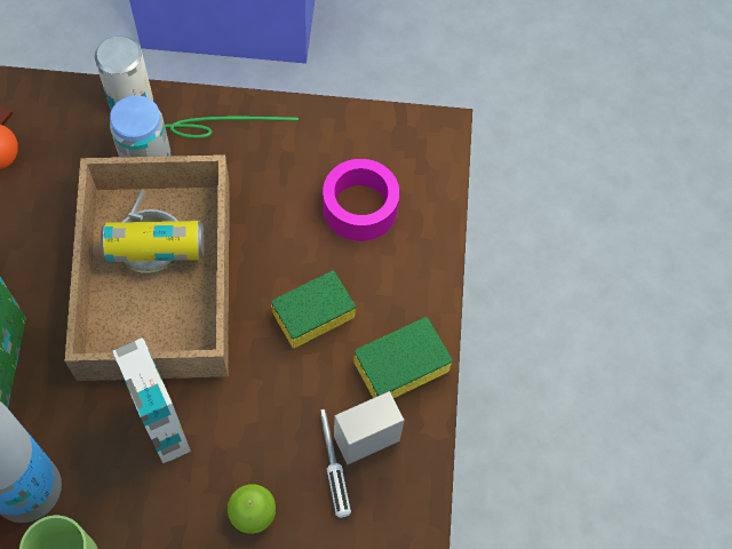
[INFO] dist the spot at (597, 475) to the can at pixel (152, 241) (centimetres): 128
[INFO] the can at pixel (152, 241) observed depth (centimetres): 142
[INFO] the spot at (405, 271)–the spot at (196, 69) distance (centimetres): 142
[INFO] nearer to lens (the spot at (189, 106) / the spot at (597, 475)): spot at (189, 106)
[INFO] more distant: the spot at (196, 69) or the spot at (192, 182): spot at (196, 69)
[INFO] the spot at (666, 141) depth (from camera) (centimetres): 269
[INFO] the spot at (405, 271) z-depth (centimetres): 150
